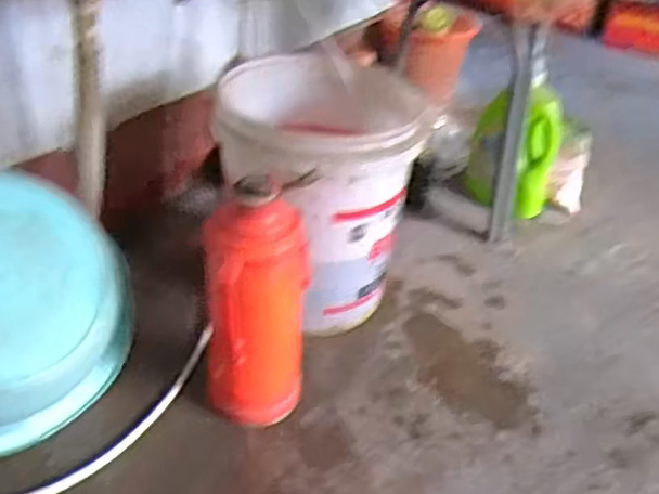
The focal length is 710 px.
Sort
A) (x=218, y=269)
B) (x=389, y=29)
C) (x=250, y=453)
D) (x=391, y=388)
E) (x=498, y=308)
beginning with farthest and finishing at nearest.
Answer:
(x=389, y=29) > (x=498, y=308) > (x=391, y=388) > (x=250, y=453) > (x=218, y=269)

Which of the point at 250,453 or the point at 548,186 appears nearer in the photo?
the point at 250,453

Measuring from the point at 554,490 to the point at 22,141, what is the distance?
34.65 inches

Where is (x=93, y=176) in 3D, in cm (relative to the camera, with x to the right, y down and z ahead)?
(-33.4, -10.1, 101.6)

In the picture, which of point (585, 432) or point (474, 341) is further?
point (474, 341)

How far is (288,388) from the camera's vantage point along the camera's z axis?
0.985 meters

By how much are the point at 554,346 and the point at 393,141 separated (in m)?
0.461

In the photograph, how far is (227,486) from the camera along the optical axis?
89.8 cm

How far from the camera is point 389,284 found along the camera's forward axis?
1256 millimetres

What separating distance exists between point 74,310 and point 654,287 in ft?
3.185

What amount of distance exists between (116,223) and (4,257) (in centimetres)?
48.3

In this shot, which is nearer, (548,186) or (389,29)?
(548,186)

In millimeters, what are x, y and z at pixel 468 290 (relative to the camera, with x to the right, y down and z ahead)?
(240, 76, 1217)

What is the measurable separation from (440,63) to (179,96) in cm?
65.2

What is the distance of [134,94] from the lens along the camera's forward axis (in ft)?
4.050

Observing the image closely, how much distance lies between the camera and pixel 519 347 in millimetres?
1143

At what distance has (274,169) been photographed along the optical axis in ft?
3.075

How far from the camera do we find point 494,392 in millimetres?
1036

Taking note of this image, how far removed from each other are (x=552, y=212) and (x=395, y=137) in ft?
1.908

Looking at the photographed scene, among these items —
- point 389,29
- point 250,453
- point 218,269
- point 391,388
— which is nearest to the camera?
point 218,269

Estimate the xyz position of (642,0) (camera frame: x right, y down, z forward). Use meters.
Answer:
(0.951, -0.750, 2.141)

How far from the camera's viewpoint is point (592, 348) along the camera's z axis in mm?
1185

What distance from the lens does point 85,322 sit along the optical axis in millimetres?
883
